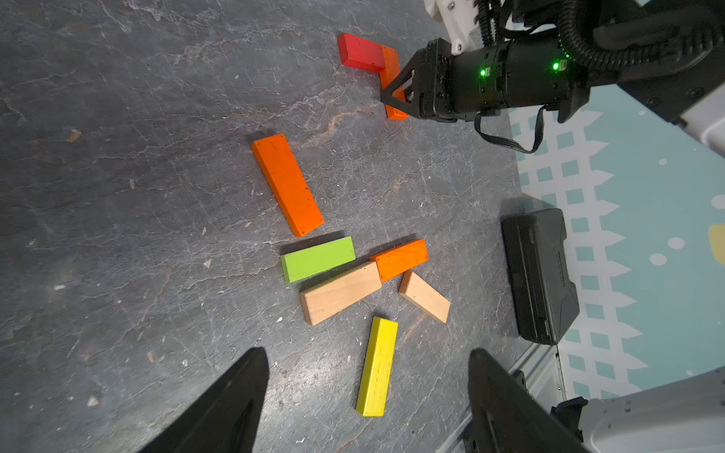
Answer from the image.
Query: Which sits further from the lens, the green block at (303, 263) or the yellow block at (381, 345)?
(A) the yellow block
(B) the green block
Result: A
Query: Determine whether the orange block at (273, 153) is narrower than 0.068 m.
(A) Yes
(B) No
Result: A
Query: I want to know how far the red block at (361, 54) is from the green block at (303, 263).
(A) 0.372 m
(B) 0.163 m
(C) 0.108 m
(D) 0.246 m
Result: D
